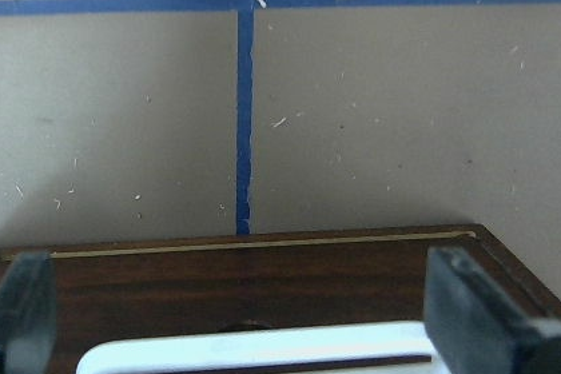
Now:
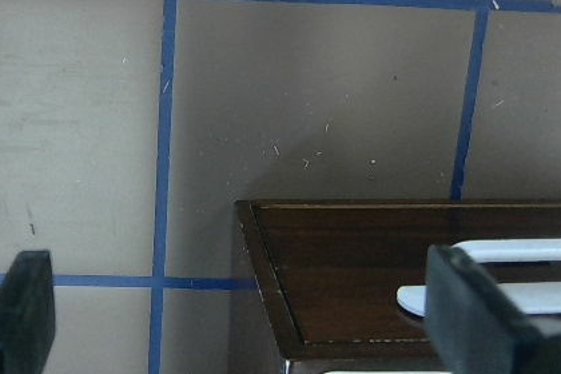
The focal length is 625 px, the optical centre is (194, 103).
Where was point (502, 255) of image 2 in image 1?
[140, 367]
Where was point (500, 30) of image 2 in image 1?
[271, 33]
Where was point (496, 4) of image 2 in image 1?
[262, 1]
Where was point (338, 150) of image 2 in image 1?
[92, 186]
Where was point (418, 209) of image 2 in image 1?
[187, 252]
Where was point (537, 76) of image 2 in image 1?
[327, 86]
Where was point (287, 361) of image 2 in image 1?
out of view
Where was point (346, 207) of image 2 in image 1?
[102, 254]
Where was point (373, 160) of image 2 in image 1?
[136, 195]
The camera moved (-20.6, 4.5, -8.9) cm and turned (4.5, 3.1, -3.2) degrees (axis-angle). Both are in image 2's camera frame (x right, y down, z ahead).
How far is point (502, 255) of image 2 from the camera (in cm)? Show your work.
In image 1: (140, 367)
Lens distortion: small
Corrected for the turn = (140, 367) rotated by (-4.5, -3.1, 3.2) degrees = (86, 424)
Disparity in x = 86 - 502 = -416 px
Pixels from centre = 86 - 194 = -108 px
Depth = (focal length * move right - pixels from centre * move ahead) / disparity = (625 * (-20.6) - (-108) * (-8.9)) / (-416) = (-12875 - 961.2) / (-416) = -13836.2 / (-416) = 33.3 cm
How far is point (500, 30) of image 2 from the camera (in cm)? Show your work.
In image 1: (271, 33)
Lens distortion: small
Corrected for the turn = (271, 33) rotated by (-4.5, -3.1, 3.2) degrees = (239, 86)
Disparity in x = 239 - 500 = -261 px
Pixels from centre = 239 - 194 = 45 px
Depth = (focal length * move right - pixels from centre * move ahead) / disparity = (625 * (-20.6) - 45 * (-8.9)) / (-261) = (-12875 - (-400.5)) / (-261) = -12474.5 / (-261) = 47.8 cm
